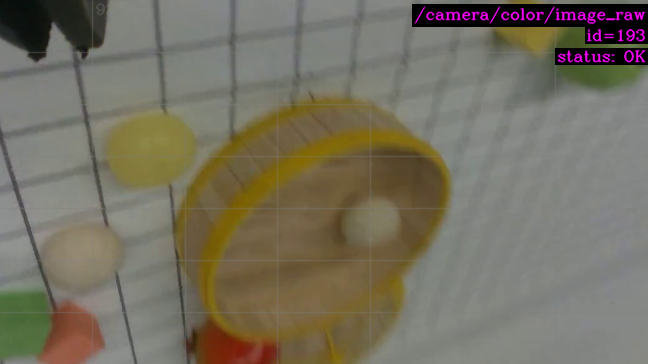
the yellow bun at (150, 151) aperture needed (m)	0.057
